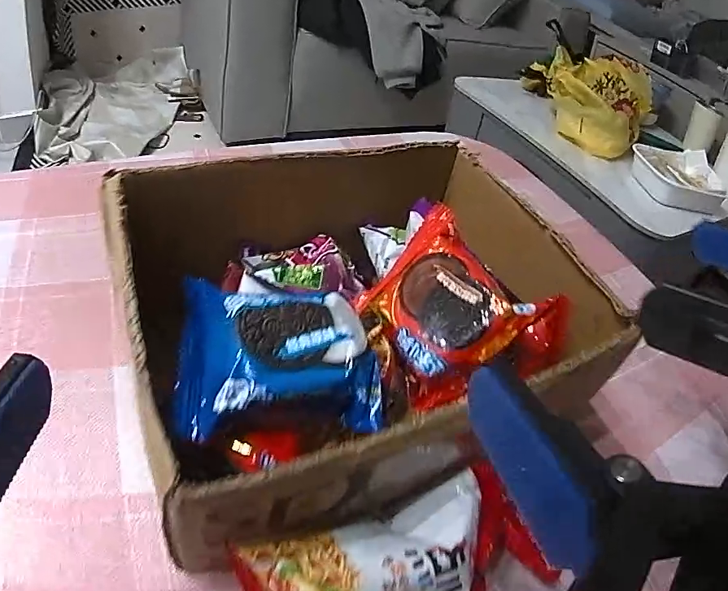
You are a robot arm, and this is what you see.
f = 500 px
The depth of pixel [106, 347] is 31.9 cm.
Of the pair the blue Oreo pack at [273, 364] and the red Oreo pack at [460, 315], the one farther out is the red Oreo pack.
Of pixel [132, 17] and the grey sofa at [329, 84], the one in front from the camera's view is the grey sofa at [329, 84].
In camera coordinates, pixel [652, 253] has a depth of 90.5 cm.
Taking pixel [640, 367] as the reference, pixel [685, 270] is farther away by 59.0 cm.
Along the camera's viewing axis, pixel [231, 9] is 113.1 cm out.
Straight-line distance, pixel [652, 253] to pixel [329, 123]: 106.7 cm.
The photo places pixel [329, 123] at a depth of 154.1 cm.
